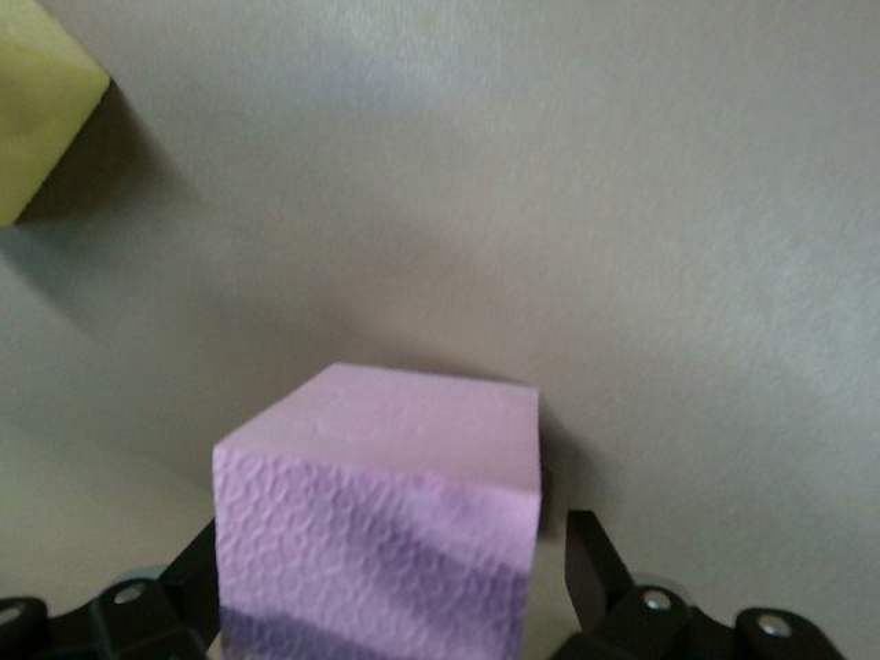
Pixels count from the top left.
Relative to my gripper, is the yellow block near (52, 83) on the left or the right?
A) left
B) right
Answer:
A)
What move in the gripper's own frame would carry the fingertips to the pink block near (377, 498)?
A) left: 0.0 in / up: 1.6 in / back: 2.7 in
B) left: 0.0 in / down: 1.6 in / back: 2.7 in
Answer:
A)
